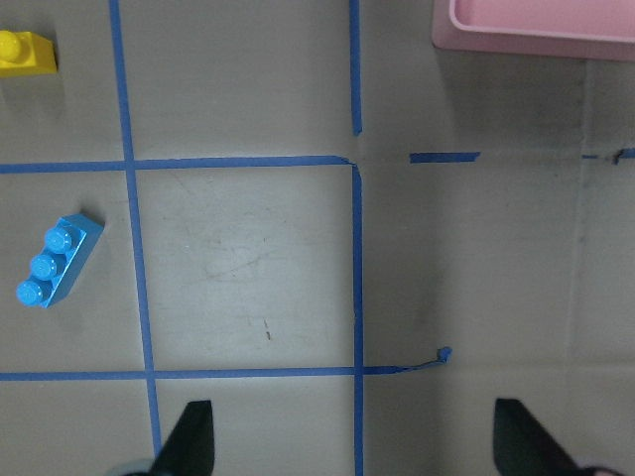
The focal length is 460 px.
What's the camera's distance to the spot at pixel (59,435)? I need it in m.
It's roughly 0.544 metres from the lens.
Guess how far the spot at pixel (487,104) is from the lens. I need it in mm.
Close to 477 millimetres.
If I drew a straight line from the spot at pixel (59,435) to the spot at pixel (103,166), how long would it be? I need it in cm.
About 32.7 centimetres, straight-line.
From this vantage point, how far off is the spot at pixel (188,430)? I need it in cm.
It's about 12.4 centimetres away.
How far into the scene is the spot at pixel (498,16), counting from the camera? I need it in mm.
About 461 millimetres from the camera.
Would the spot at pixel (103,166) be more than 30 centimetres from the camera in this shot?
Yes
